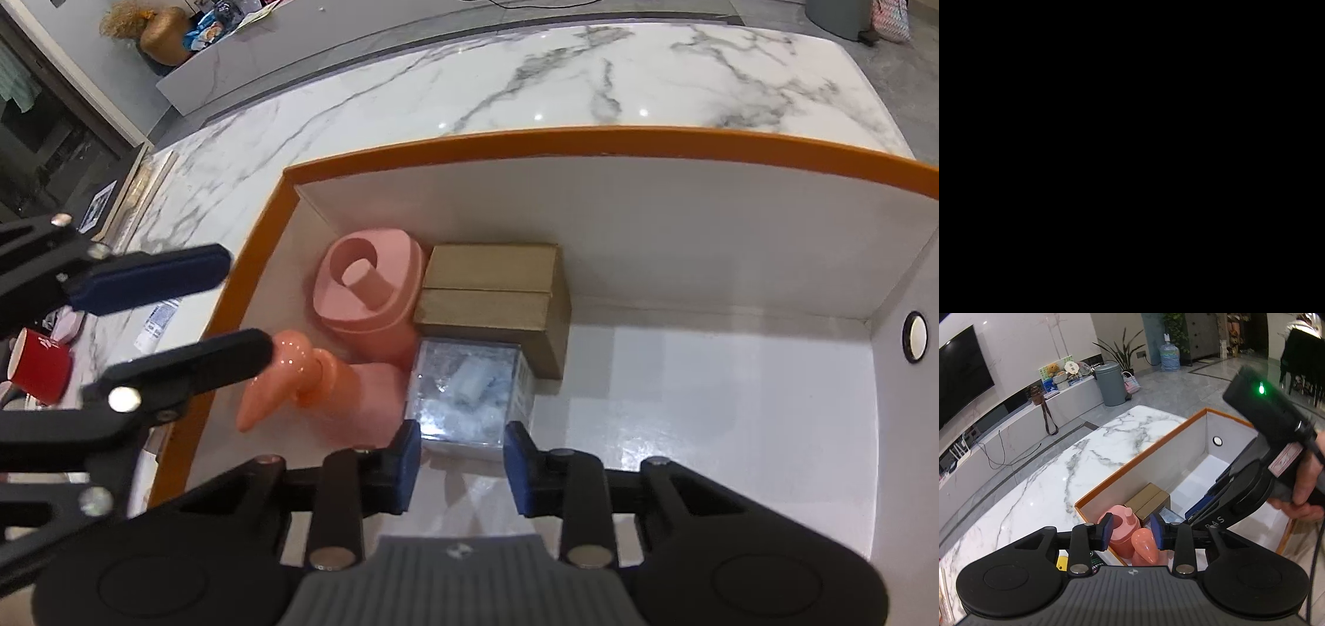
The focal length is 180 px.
1. I wonder if the TV console at (1011, 426) is further away from the camera than point (1194, 398). (Y/N)
N
2. So how much further back is the grey bin at (1112, 384) than point (1258, 514), then, in cm?
124.4 cm
3. Any idea how far the pink bottle at (1122, 530) is from the grey bin at (1112, 384), in cm?
156.9 cm
